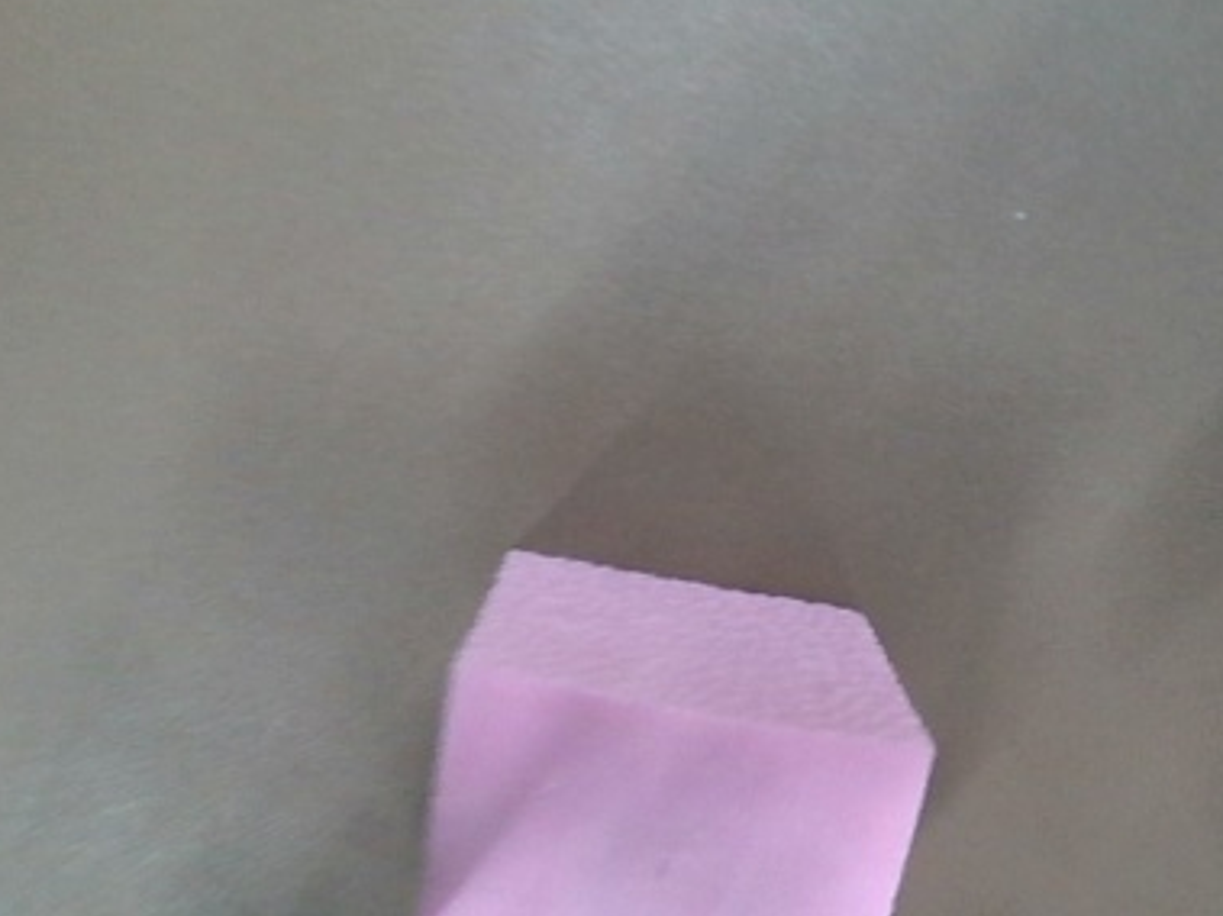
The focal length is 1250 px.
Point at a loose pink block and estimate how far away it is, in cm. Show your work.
Position in the image: (653, 904)
Edge pixels: (428, 832), (889, 912)
Apparent span = √((889 - 428)² + (912 - 832)²) = 468 px
True span ≈ 5.9 cm
Depth = focal length · true span / apparent span = 1250 · 5.9 / 468 = 15.8 cm
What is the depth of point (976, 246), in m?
0.20
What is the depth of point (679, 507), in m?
0.21
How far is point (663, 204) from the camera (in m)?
0.20
